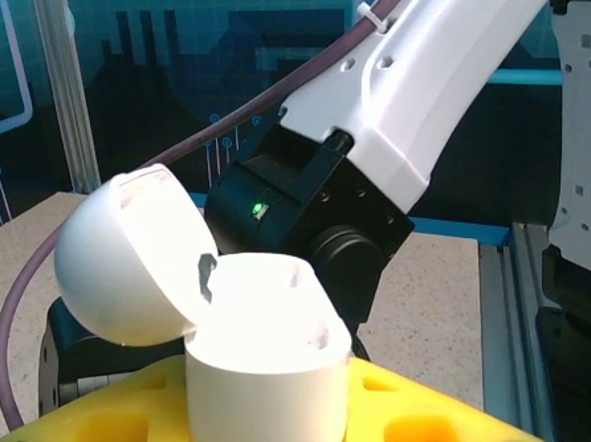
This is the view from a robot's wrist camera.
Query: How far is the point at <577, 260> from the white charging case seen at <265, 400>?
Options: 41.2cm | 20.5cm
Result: 41.2cm
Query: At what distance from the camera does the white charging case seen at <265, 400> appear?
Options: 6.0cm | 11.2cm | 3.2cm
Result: 6.0cm
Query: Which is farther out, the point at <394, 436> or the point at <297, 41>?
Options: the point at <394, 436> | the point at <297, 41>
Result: the point at <297, 41>
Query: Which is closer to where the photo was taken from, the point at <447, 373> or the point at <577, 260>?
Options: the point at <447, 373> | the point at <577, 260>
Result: the point at <577, 260>
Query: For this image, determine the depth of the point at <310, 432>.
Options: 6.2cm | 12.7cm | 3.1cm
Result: 6.2cm
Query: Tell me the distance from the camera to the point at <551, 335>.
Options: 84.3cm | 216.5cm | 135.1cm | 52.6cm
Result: 52.6cm
